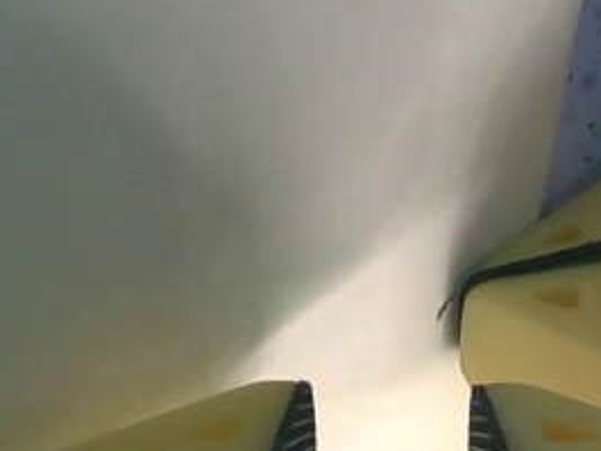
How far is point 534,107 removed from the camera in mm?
120

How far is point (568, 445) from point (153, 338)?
4.4 cm

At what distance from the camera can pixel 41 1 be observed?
75mm

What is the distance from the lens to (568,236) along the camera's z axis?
120 millimetres

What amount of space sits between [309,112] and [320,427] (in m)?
0.043

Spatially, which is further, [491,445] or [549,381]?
[549,381]

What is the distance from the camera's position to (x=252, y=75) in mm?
91

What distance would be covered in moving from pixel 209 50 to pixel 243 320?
0.105 ft

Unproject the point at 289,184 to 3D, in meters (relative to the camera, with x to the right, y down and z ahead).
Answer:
(-0.001, -0.005, 0.099)

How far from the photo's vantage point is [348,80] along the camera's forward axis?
0.098 metres

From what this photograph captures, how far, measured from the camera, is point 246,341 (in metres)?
0.104

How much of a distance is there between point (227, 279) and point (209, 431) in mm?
22

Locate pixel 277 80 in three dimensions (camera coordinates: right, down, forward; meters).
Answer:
(-0.002, -0.015, 0.093)

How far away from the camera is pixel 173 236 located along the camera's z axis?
93 millimetres

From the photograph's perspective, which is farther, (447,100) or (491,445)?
(447,100)

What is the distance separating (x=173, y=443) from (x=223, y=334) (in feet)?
0.079

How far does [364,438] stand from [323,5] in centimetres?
6.1

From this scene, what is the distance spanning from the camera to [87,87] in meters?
0.081

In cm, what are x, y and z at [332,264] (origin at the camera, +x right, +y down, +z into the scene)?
(0.4, 0.4, 10.8)

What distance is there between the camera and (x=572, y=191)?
13.3 centimetres
